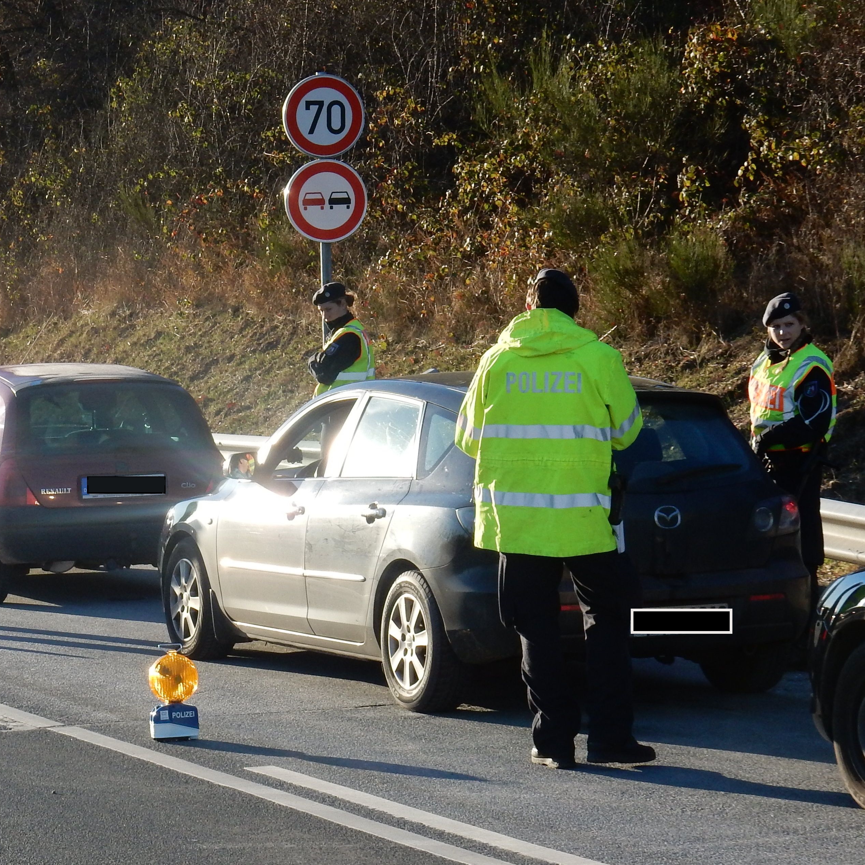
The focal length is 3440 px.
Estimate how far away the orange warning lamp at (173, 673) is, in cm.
1310.9
